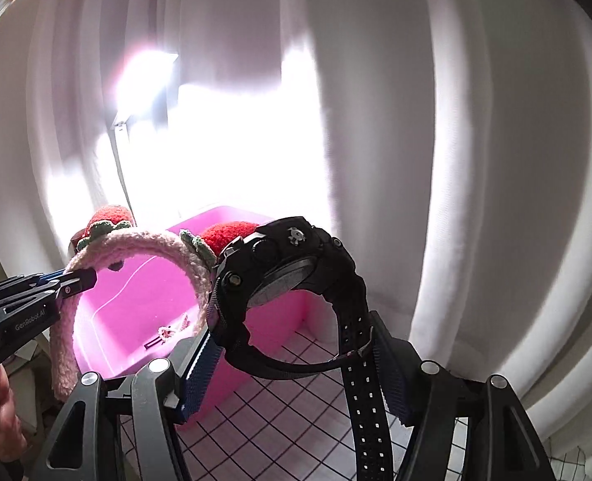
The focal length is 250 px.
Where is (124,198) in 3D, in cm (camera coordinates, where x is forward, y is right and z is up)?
(52.2, -42.5, 11.1)

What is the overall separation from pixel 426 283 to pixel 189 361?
246mm

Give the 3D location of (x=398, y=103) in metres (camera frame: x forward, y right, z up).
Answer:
(0.233, 0.112, 0.152)

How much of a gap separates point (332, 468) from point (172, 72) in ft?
2.361

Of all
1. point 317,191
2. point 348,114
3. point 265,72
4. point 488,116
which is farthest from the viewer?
point 265,72

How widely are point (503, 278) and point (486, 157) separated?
0.161 m

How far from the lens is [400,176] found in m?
0.280

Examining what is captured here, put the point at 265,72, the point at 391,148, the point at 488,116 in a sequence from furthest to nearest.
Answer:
1. the point at 265,72
2. the point at 391,148
3. the point at 488,116

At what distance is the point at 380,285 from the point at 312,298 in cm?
11.1

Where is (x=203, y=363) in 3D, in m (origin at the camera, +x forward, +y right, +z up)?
(0.081, -0.034, -0.045)

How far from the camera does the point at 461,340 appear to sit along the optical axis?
30.4 cm

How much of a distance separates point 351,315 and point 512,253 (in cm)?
24.2

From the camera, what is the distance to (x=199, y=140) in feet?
1.411

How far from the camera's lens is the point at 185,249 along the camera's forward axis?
171 millimetres

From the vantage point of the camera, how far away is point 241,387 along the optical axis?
339 mm

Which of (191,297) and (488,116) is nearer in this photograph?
(488,116)

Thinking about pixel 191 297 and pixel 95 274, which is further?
pixel 191 297

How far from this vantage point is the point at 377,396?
3.53 inches

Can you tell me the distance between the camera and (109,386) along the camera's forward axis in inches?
2.40

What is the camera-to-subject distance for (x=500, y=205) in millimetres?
200

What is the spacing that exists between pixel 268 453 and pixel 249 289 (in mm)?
305

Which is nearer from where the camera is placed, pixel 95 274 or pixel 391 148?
pixel 95 274

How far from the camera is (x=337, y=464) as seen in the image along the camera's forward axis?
0.227 m
